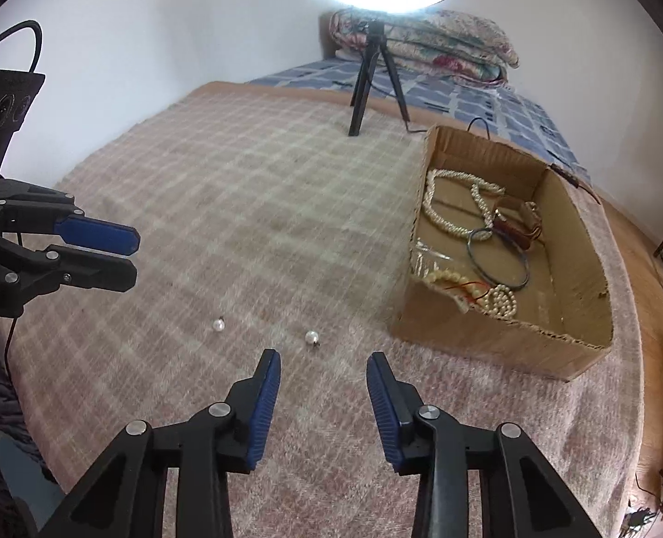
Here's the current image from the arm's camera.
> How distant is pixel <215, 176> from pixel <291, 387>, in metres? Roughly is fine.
0.27 metres
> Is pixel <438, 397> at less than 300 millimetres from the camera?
yep
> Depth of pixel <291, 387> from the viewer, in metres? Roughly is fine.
0.17 metres
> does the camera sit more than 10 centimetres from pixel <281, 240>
yep
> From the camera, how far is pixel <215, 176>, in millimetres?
314 millimetres
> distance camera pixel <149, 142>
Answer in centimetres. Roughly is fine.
40 centimetres
